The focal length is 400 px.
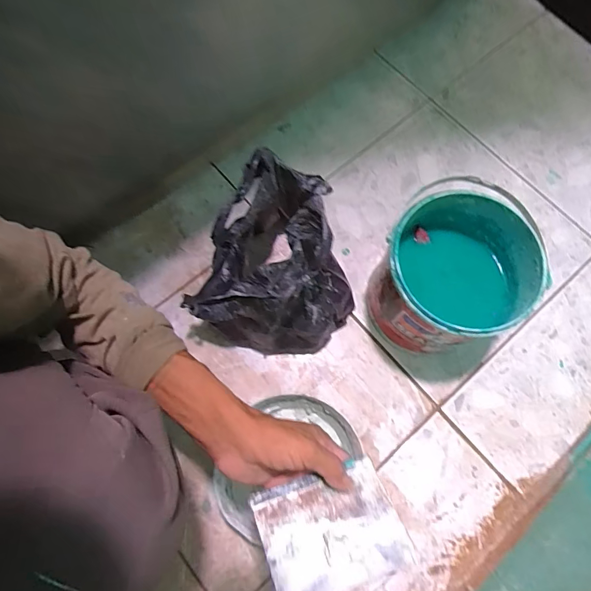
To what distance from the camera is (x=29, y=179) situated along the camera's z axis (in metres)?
0.533

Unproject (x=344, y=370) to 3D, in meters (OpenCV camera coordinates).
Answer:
(0.075, 0.116, 0.621)

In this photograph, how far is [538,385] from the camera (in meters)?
0.614

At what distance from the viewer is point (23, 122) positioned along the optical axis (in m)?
0.469

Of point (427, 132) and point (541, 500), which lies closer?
point (541, 500)

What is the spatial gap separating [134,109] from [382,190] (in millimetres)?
415

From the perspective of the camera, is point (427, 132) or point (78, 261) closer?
point (78, 261)

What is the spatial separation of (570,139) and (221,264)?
67.1cm

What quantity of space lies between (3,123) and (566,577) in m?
0.792

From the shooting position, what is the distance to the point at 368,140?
0.739m

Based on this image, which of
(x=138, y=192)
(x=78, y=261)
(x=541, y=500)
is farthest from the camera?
(x=138, y=192)

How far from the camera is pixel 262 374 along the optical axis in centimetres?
61.6

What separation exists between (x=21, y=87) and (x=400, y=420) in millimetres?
630

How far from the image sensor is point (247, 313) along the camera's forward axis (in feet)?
1.726

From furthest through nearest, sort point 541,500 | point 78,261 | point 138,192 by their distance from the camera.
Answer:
1. point 138,192
2. point 541,500
3. point 78,261

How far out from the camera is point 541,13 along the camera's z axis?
81.0 cm

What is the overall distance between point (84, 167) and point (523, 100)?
30.70 inches

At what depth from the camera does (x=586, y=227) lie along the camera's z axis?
69.6 cm

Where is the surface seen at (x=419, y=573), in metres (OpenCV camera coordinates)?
(0.167, 0.373, 0.540)

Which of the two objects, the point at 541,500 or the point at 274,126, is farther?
the point at 274,126

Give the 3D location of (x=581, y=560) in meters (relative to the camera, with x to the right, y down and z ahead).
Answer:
(0.303, 0.281, 0.426)

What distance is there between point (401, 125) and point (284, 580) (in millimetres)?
726

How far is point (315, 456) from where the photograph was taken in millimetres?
341
